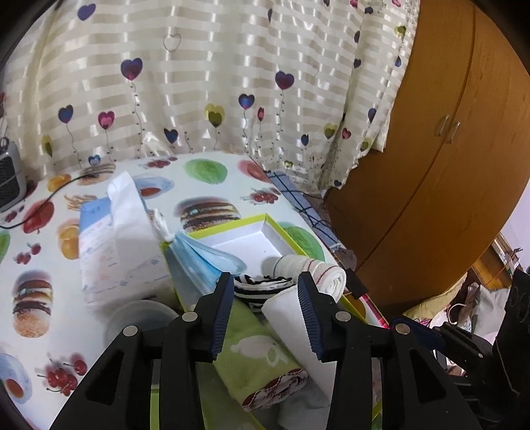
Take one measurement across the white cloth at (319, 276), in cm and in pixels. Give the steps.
Physical size ≈ 7.8 cm
Opposite edges: (277, 260), (345, 287)
Size in the image = √((345 - 277)² + (287 - 260)²) = 73 px
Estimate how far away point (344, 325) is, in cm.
7.0
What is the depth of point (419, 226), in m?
0.665
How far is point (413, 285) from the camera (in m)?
0.712
